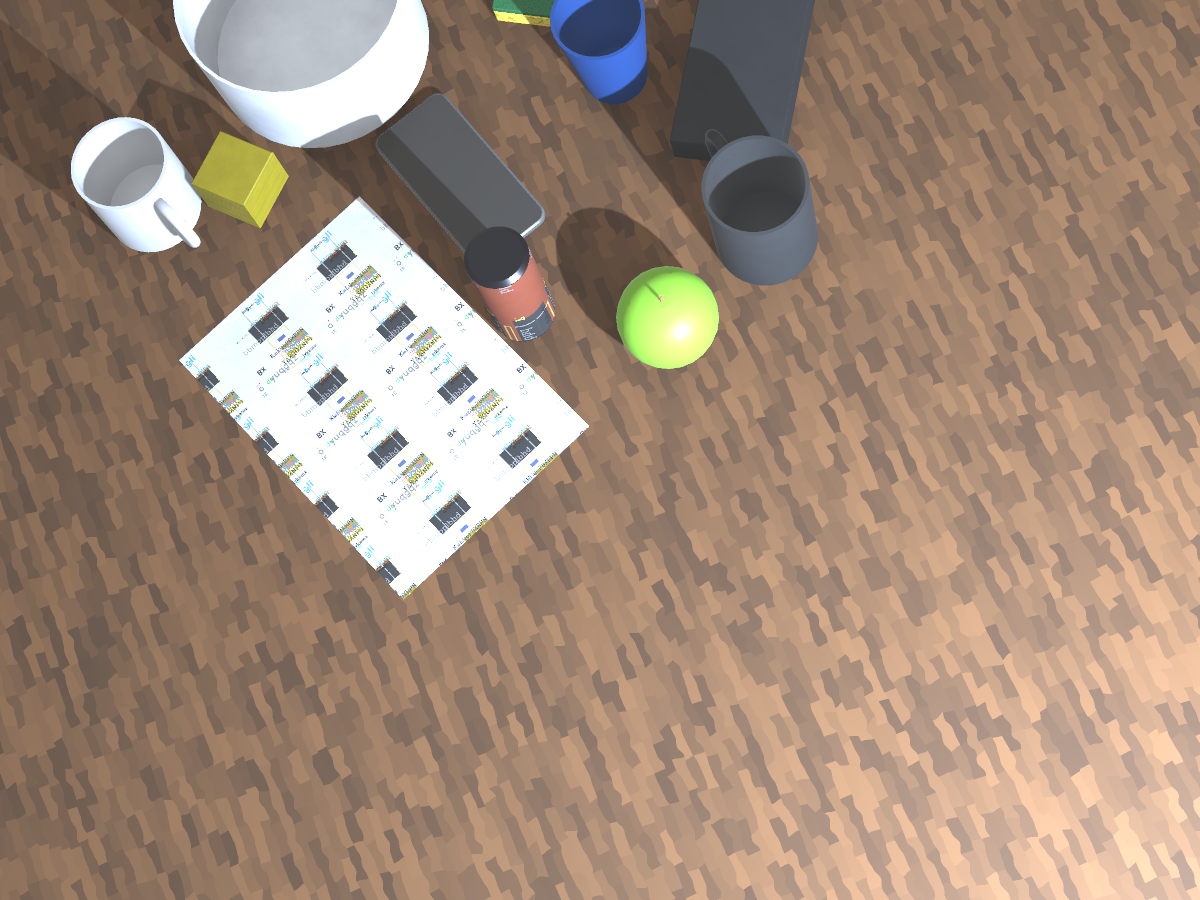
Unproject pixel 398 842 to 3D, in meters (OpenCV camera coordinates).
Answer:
(-0.161, 0.313, 2.014)

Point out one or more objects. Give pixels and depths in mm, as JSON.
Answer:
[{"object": "mug", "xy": [128, 176], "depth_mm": 2221}, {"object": "block", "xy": [240, 179], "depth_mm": 2149}]

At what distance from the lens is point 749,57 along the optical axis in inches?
83.96

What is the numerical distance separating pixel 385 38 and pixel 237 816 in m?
0.651

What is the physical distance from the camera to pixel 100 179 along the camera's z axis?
2.185 metres

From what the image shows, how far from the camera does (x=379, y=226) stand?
85.65 inches

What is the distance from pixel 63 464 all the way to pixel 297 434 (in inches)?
8.08

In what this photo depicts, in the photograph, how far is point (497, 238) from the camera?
6.594 ft

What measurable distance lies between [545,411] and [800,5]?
408 millimetres

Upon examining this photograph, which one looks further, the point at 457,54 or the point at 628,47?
the point at 457,54

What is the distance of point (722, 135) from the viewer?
6.940ft

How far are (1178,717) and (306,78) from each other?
0.925m

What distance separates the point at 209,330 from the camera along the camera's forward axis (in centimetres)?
217.0

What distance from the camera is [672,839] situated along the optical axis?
198.3cm

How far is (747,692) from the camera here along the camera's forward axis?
200.9cm

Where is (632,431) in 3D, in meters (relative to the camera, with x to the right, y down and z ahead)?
(0.027, -0.015, 2.088)
